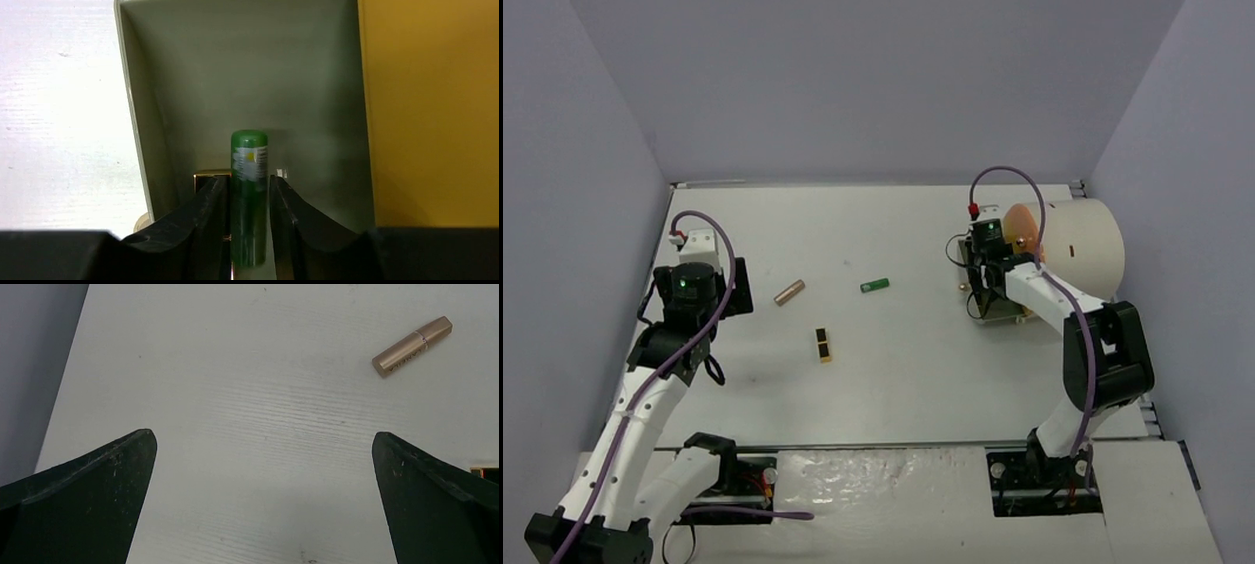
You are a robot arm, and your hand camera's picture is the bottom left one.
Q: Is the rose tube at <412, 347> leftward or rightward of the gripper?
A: right
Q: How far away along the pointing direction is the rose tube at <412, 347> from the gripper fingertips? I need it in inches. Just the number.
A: 6.7
